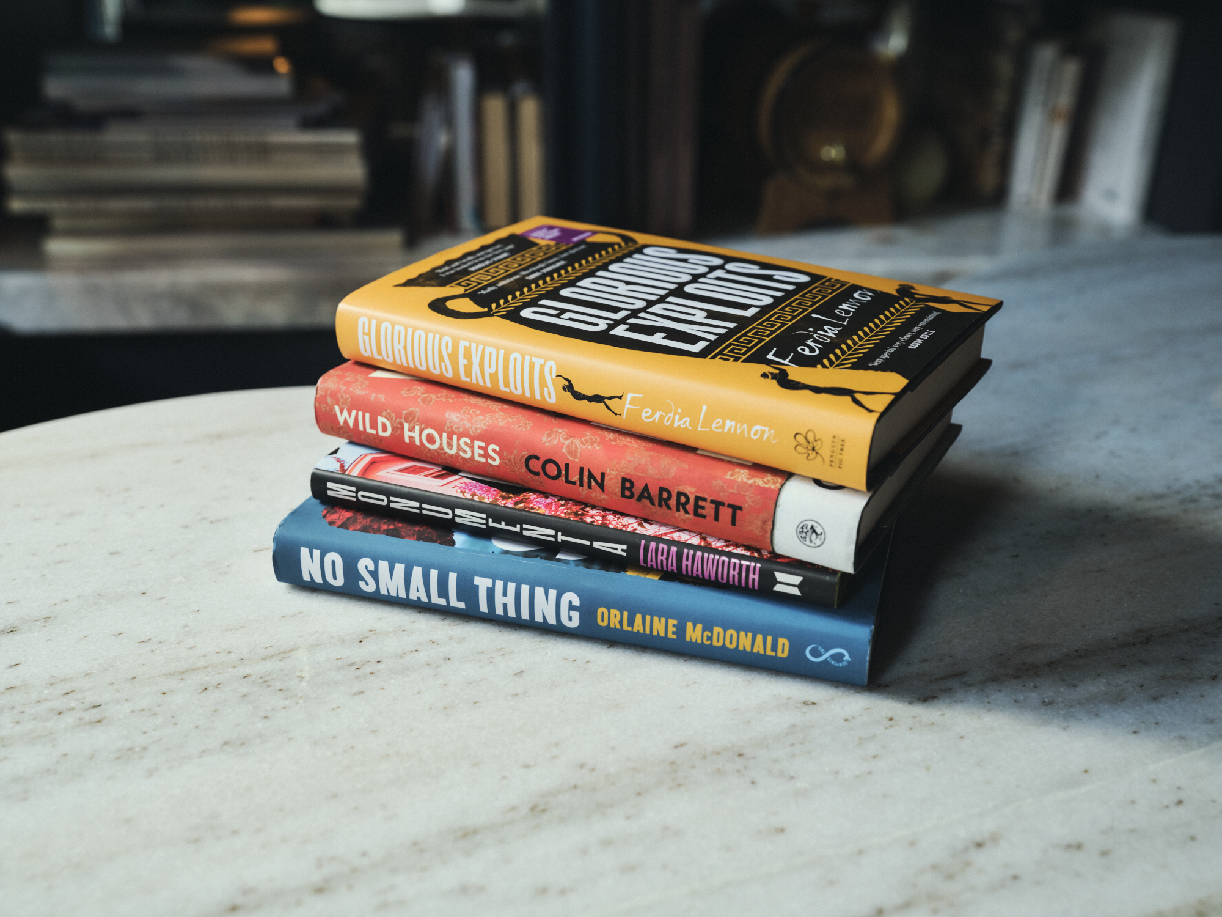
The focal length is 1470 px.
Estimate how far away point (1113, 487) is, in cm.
64.0
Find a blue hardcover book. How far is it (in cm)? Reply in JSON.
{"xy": [574, 592], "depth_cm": 52.8}
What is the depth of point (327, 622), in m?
0.548
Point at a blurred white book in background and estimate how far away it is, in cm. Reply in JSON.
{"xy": [1126, 115], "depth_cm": 143.6}
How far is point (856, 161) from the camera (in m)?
1.408
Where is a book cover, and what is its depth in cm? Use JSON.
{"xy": [678, 340], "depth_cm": 53.7}
